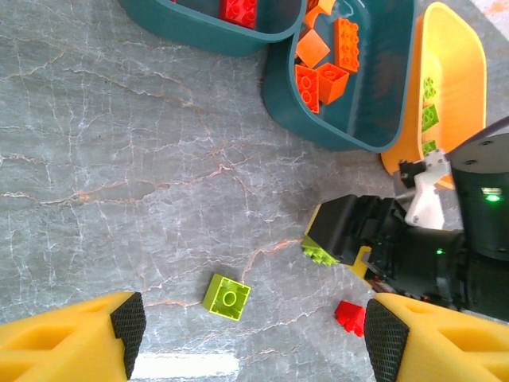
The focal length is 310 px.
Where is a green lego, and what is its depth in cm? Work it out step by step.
Location: (227, 294)
Opposite edges: (208, 291), (244, 304)
Size in the image = √((244 - 208)² + (304 - 291)²) = 38 px
Actual size ≈ 3.6 cm
Distance from the camera = focal length · actual size / size in the image = 310 · 3.6 / 38 = 29.4 cm
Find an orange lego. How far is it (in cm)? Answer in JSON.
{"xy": [347, 39], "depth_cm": 38.8}
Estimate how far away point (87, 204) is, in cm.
24.4
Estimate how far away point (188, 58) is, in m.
0.29
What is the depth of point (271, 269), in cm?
32.9
